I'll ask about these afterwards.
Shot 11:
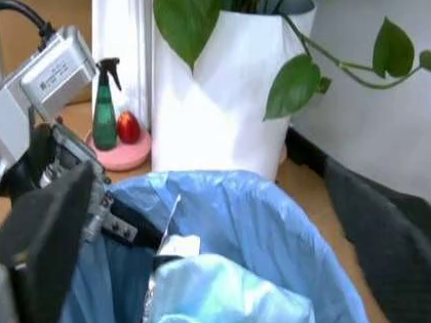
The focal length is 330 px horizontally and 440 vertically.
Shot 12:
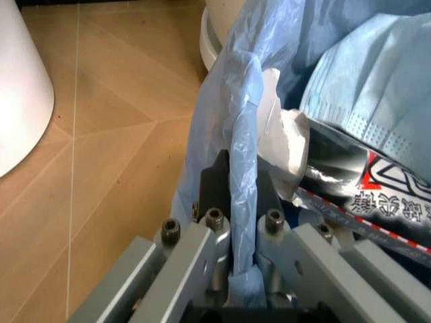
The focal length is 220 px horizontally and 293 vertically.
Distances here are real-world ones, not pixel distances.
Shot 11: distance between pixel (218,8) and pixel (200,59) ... 162 mm
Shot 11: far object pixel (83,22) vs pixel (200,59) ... pixel (83,22)
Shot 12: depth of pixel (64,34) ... 675 mm
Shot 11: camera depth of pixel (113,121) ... 1016 mm
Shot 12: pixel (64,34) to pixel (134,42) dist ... 212 mm
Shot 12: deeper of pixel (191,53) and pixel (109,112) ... pixel (191,53)
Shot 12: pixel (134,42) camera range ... 696 mm
